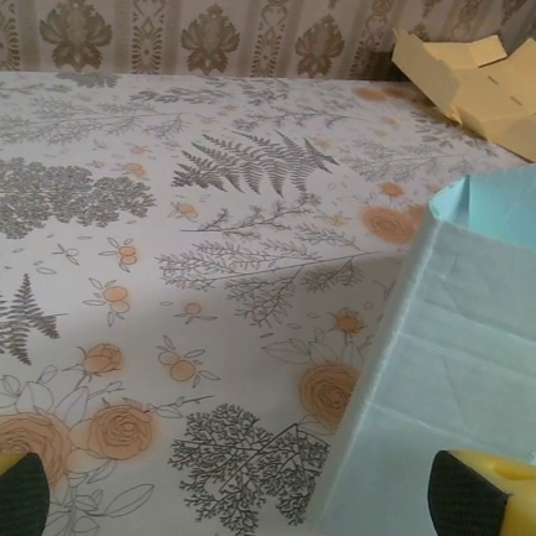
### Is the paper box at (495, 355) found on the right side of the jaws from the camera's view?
Yes.

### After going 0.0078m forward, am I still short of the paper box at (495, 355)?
Yes.

